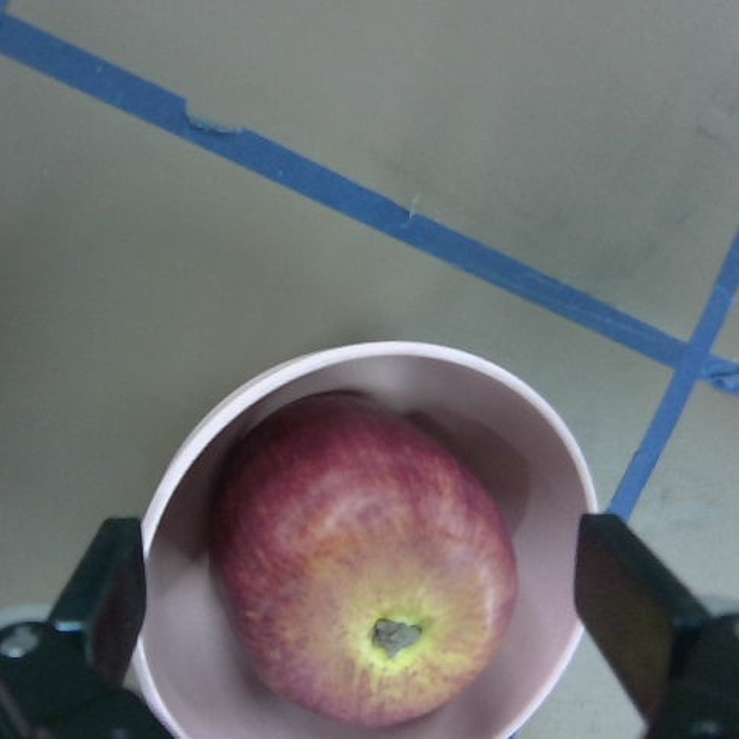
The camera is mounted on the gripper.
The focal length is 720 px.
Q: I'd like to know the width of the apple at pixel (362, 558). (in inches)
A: 2.7
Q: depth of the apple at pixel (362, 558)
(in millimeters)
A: 162
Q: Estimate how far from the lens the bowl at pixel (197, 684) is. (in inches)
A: 7.3
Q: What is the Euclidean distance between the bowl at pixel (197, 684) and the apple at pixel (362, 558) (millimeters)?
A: 61
